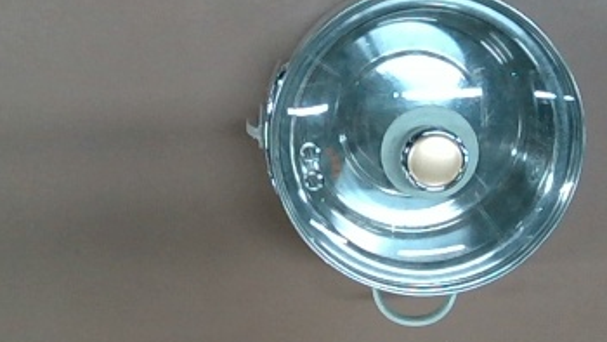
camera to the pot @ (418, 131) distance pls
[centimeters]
Approximately 46.8 centimeters.
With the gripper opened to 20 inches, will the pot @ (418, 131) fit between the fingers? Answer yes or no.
Yes.
